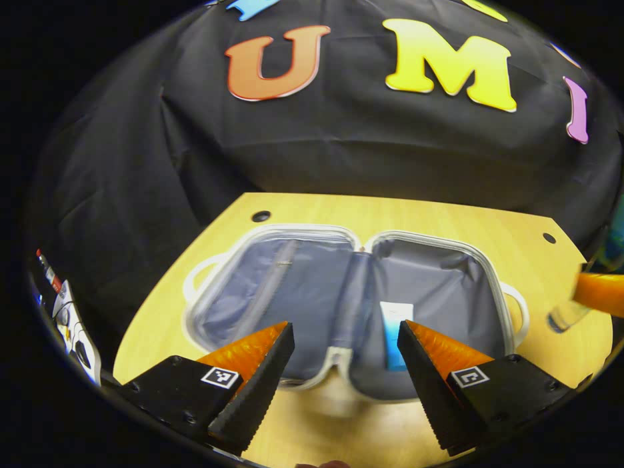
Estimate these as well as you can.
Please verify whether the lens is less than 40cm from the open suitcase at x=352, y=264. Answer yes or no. yes
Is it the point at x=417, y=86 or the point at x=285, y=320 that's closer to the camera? the point at x=285, y=320
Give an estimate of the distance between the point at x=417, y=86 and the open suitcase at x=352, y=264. 46.4cm
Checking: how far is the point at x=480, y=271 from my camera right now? 24.9cm
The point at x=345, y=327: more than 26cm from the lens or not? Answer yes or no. no
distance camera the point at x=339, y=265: 30.3cm
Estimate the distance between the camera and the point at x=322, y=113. 43.2cm
